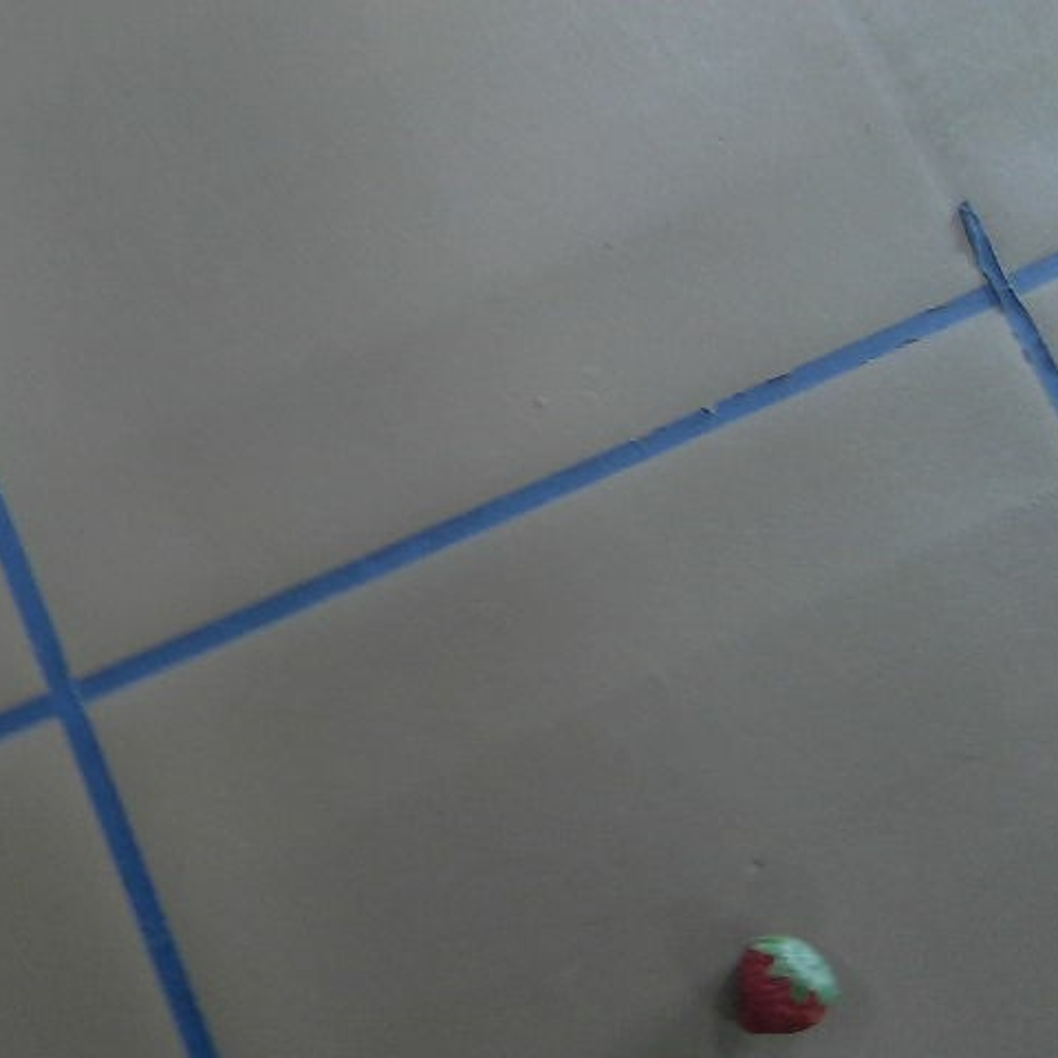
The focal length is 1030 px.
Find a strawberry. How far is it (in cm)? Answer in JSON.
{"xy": [785, 979], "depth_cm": 35.2}
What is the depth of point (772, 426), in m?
0.41
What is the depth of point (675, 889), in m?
0.38
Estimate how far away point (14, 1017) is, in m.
0.36
